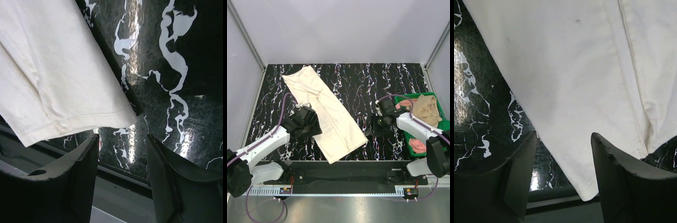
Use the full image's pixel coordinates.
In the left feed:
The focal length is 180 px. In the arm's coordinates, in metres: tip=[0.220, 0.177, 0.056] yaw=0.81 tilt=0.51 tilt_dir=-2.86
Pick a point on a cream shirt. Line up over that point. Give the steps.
Cream shirt: at (34, 69)
Spot straight below the gripper: (142, 108)
Offset right in the picture ≈ -0.136 m
Offset up in the picture ≈ 0.021 m
Picture right, in the arm's axes = (cos(yaw), sin(yaw)) = (cos(0.81), sin(0.81)) = (0.689, 0.724)
Picture up, in the arm's axes = (-sin(yaw), cos(yaw)) = (-0.724, 0.689)
Move = offset right * picture right + offset up * picture up = -0.136 * (0.689, 0.724) + 0.021 * (-0.724, 0.689) = (-0.109, -0.084) m
Target = tip + move = (0.220, 0.177) + (-0.109, -0.084) = (0.111, 0.093) m
Distance to move = sqrt((-0.109)^2 + (-0.084)^2) = 0.138 m
Already lined up (within 0.02 m)? 0.138 >= 0.02, so no
